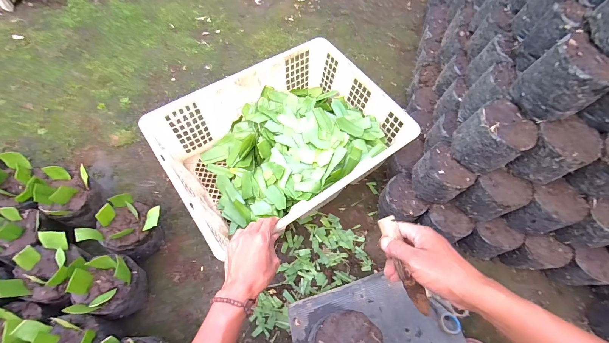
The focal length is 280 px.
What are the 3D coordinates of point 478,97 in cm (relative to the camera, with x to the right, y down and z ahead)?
(32.1, -13.6, 51.5)

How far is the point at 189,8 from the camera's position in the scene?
3.230ft

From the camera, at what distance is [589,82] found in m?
0.37

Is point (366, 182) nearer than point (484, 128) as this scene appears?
No

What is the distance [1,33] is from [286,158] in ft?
3.28

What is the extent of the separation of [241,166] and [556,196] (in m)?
0.62

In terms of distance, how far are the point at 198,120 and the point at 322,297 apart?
0.46m

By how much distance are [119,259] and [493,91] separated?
690 millimetres

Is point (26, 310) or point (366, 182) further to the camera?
point (366, 182)

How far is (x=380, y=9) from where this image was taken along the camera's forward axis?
1.01 metres

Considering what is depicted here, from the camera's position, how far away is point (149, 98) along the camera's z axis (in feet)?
2.60

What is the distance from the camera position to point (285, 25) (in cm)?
95.4

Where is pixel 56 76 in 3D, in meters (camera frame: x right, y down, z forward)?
(-0.707, -0.270, 0.797)

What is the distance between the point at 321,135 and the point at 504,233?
41.9 cm

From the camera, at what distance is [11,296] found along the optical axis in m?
0.42

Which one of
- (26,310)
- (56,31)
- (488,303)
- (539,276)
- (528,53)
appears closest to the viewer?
(488,303)

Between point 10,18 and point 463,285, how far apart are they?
1.40 meters

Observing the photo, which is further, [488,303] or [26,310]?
[26,310]

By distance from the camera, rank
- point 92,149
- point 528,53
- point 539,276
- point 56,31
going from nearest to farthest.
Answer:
point 528,53 → point 539,276 → point 92,149 → point 56,31

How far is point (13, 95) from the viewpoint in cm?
76.1

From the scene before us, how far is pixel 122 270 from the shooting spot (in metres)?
0.46

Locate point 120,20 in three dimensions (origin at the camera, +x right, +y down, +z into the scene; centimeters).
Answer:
(-62.1, -50.9, 93.9)

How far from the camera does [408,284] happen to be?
39.0cm
